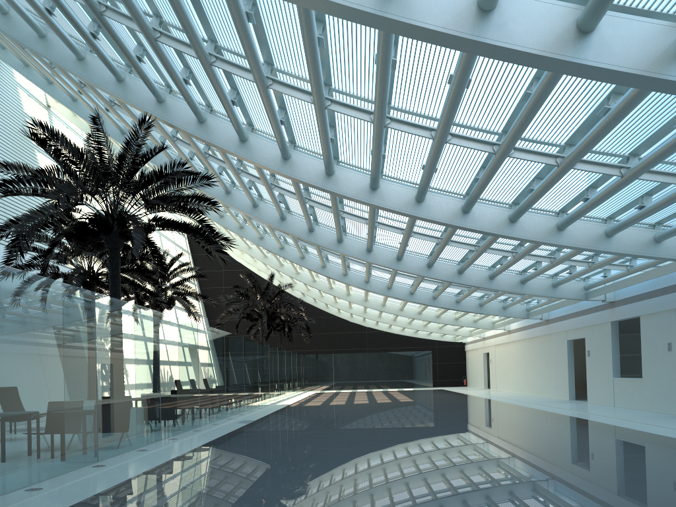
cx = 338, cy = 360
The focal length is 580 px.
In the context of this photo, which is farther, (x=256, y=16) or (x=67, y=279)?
(x=67, y=279)

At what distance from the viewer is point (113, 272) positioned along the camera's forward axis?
40.6 feet

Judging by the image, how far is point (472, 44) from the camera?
556 centimetres

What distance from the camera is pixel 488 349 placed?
34667 mm

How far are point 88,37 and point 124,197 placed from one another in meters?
2.83

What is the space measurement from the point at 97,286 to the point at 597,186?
48.7 feet

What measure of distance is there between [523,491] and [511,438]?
491cm

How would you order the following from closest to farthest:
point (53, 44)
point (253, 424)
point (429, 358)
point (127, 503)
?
1. point (127, 503)
2. point (53, 44)
3. point (253, 424)
4. point (429, 358)

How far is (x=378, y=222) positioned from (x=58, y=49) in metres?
7.96

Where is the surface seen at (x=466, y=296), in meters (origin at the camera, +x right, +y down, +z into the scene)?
(4.82, -2.42, 21.60)

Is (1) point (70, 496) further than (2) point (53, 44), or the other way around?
(2) point (53, 44)

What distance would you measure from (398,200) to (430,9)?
616 centimetres

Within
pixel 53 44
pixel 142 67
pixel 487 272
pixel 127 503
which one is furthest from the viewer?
pixel 487 272

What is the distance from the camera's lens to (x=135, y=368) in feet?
34.5

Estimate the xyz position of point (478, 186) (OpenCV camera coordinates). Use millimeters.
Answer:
(2458, -3037, 10039)

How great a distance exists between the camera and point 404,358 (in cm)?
4110

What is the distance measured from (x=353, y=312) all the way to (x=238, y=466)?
28.0m

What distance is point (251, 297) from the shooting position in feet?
100

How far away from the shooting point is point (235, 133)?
1180 cm

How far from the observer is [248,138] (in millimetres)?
11796

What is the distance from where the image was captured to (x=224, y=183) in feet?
56.1

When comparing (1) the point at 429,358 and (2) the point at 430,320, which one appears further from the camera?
(1) the point at 429,358

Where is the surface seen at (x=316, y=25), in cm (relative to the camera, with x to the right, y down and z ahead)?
(-27, -418, 717)
